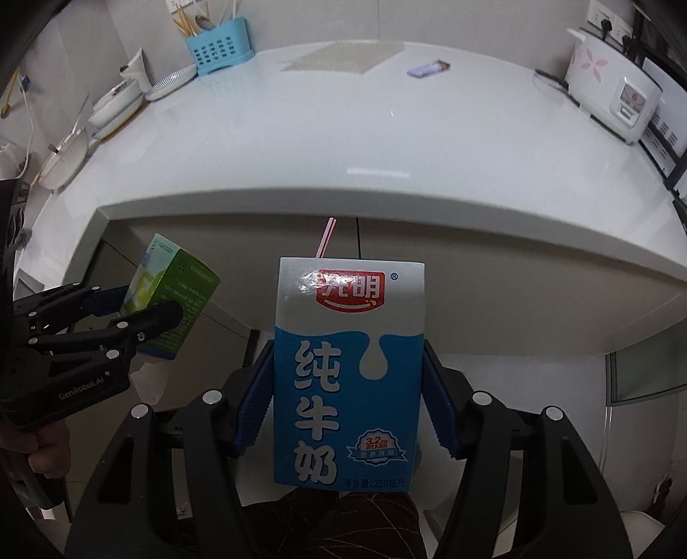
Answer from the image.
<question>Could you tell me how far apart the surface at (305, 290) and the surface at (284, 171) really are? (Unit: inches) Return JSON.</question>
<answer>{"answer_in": 6.4}</answer>
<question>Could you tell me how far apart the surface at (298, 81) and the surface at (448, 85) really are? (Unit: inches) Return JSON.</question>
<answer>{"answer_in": 9.2}</answer>
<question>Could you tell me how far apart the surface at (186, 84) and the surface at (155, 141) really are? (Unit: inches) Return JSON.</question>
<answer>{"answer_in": 13.2}</answer>
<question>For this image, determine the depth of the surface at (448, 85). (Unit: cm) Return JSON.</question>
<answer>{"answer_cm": 30.2}</answer>
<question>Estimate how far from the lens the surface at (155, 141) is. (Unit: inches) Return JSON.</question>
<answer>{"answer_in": 12.2}</answer>
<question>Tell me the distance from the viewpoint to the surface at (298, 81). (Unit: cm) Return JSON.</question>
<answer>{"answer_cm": 33.0}</answer>
